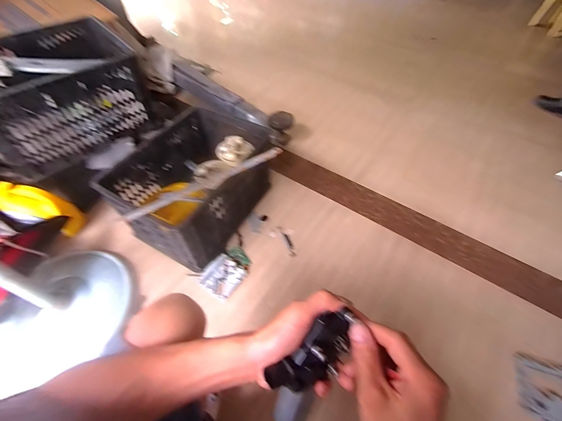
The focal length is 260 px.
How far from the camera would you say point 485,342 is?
2.445 feet

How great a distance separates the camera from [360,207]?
3.507 ft

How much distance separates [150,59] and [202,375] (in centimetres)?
182.0

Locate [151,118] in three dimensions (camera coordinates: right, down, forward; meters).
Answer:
(-0.490, -0.348, 0.992)

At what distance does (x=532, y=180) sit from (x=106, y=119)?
165.7cm

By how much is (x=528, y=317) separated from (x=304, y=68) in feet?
5.950

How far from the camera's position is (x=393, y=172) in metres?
1.187

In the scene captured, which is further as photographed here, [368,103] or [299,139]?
[368,103]

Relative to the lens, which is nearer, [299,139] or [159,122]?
[159,122]

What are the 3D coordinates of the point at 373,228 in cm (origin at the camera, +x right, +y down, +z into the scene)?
(34.0, 6.7, 98.0)

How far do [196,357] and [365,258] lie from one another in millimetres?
762

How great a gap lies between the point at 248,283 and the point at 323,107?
3.576 feet

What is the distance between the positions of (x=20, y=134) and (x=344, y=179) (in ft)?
3.669

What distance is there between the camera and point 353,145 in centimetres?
129.0

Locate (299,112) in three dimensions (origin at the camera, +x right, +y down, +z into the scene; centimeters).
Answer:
(10.4, -53.7, 144.3)

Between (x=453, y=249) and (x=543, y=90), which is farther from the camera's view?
(x=543, y=90)

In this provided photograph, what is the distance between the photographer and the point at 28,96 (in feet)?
2.281

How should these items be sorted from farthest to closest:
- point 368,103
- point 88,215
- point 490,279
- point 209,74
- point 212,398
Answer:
point 209,74, point 368,103, point 88,215, point 490,279, point 212,398

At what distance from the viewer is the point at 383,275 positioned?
901mm

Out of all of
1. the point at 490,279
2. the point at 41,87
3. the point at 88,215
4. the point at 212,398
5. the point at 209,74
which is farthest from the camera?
the point at 209,74

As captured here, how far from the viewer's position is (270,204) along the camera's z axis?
1.043 meters

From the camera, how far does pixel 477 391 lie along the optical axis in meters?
0.706

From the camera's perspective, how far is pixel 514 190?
3.543ft
